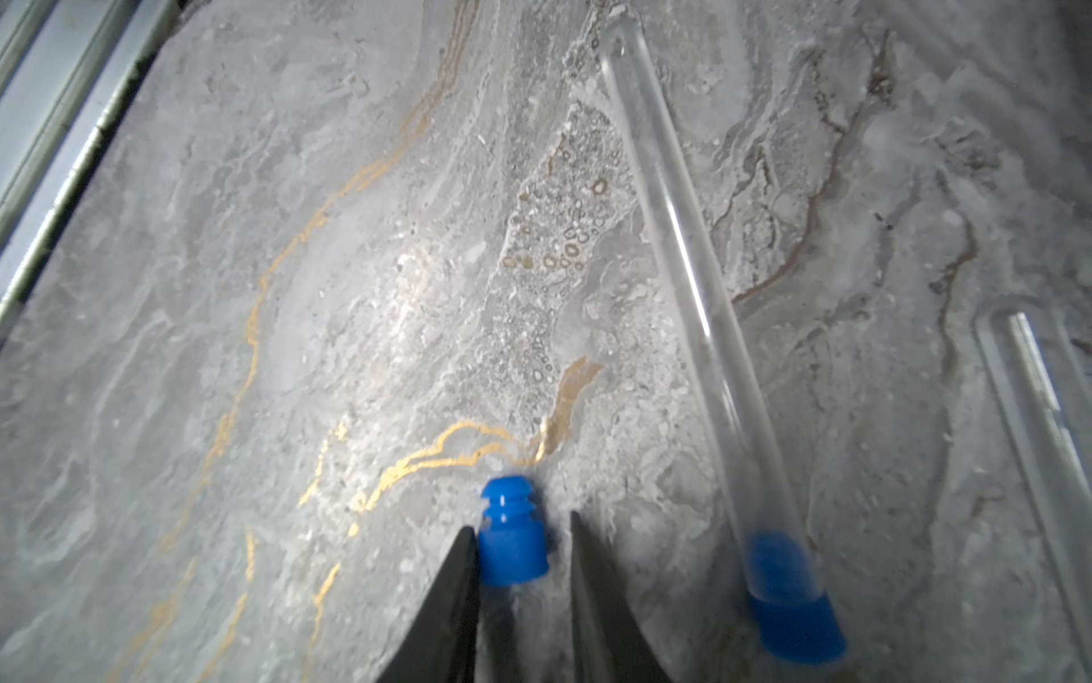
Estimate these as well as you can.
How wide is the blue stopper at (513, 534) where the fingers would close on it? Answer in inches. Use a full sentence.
To fit around the blue stopper at (513, 534), the fingers should spread 0.6 inches.
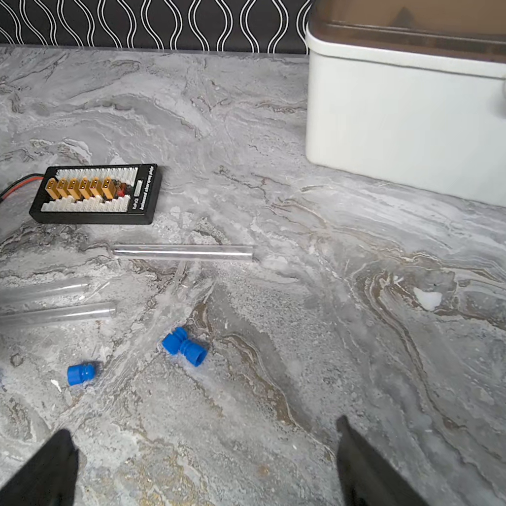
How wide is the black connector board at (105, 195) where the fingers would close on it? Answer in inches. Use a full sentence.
To fit around the black connector board at (105, 195), the fingers should spread 2.7 inches.
